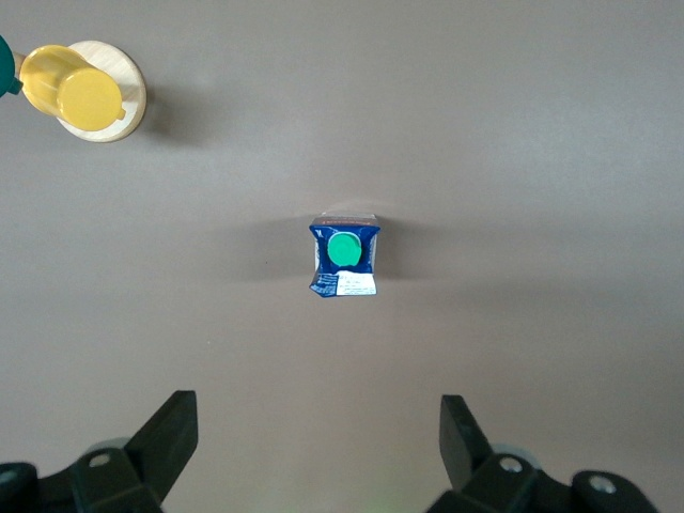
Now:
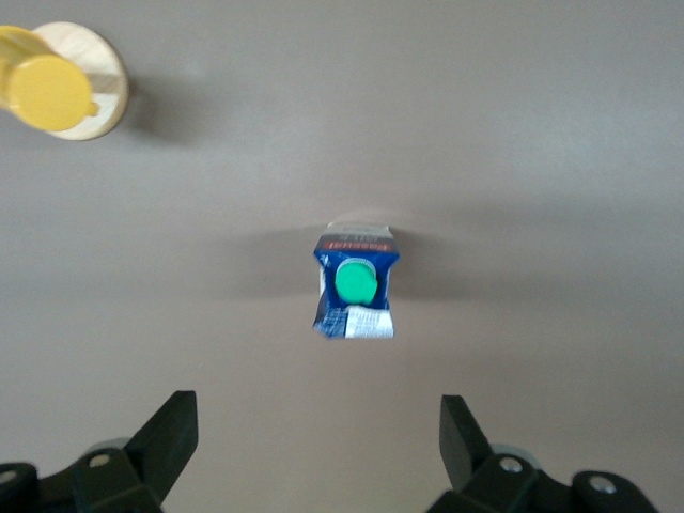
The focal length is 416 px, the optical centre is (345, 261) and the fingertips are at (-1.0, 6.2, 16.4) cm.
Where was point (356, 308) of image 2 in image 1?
[345, 273]
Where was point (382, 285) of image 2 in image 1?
[365, 252]
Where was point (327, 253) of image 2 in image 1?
[320, 228]
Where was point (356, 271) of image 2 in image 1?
[344, 241]
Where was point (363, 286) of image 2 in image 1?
[350, 252]
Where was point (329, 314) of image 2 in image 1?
[323, 278]
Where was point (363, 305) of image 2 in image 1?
[351, 269]
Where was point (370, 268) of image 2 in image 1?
[356, 238]
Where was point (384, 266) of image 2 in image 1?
[367, 237]
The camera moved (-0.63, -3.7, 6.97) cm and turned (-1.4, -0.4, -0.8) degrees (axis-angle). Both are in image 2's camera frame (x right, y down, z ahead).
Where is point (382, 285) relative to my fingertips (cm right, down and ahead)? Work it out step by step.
Match in image 1: (365, 252)
Lens distortion: small
Without the rotation = (365, 252) rotated by (1.4, 0.4, 0.8) degrees = (368, 242)
Disparity in y = 242 - 285 = -43 px
Pixels from centre = 242 - 261 = -19 px
Depth = (focal length * move down - pixels from centre * move ahead) / disparity = (416 * (-3.7) - (-19) * 6.97) / (-43) = (-1539.2 - (-132.43)) / (-43) = -1406.77 / (-43) = 32.7 cm
Right of the camera = (x - centre x) * depth / focal length = (382 - 345) * 32.7 / 416 = 2.9 cm
Down from the camera = (y - centre y) * depth / focal length = (285 - 261) * 32.7 / 416 = 1.9 cm
Offset = (right, down, depth) - fingertips = (2.9, 1.9, 32.7) - (-1.0, 6.2, 16.4) = (3.9, -4.3, 16.3) cm
Would closing now pinch that exact spot? no
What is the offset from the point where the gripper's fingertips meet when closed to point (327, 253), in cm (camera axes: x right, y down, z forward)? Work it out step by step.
Match in image 1: (320, 228)
Lens distortion: small
Without the rotation = (320, 228) rotated by (1.4, 0.4, 0.8) degrees = (323, 217)
Disparity in y = 217 - 253 = -36 px
Pixels from centre = 217 - 261 = -44 px
Depth = (focal length * move down - pixels from centre * move ahead) / disparity = (416 * (-3.7) - (-44) * 6.97) / (-36) = (-1539.2 - (-306.68)) / (-36) = -1232.52 / (-36) = 34.2 cm
Right of the camera = (x - centre x) * depth / focal length = (327 - 345) * 34.2 / 416 = -1.5 cm
Down from the camera = (y - centre y) * depth / focal length = (253 - 261) * 34.2 / 416 = -0.7 cm
Offset = (right, down, depth) - fingertips = (-1.5, -0.7, 34.2) - (-1.0, 6.2, 16.4) = (-0.5, -6.9, 17.8) cm
Would closing now pinch that exact spot? no
